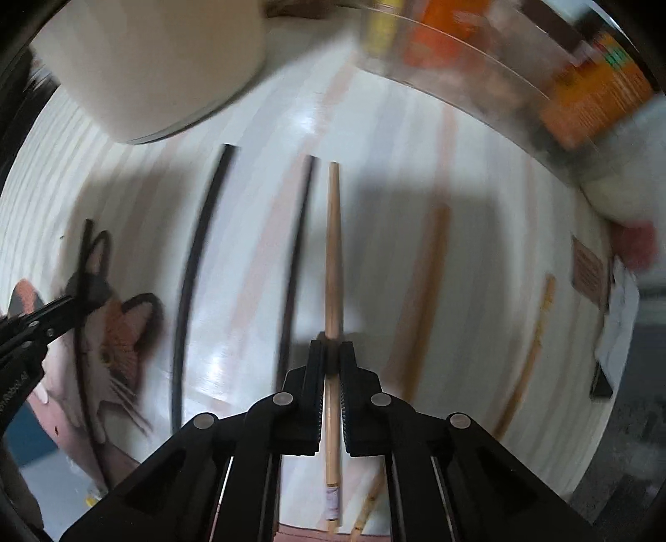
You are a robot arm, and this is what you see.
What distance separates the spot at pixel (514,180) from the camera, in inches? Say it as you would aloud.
Five inches.
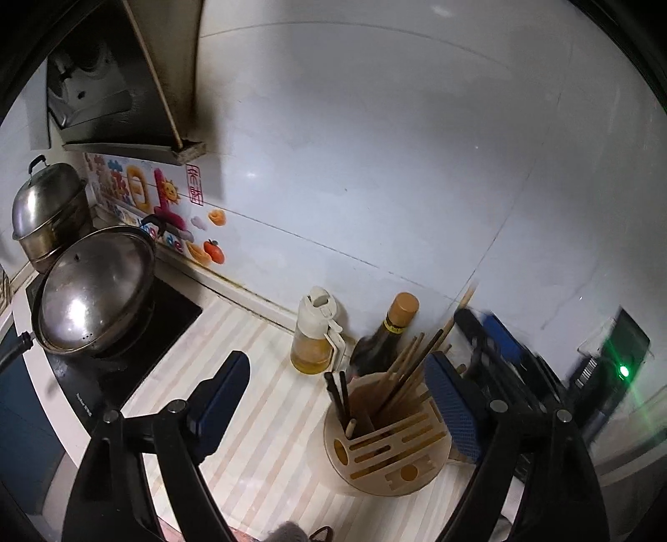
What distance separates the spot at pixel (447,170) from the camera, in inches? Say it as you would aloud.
Nine inches.
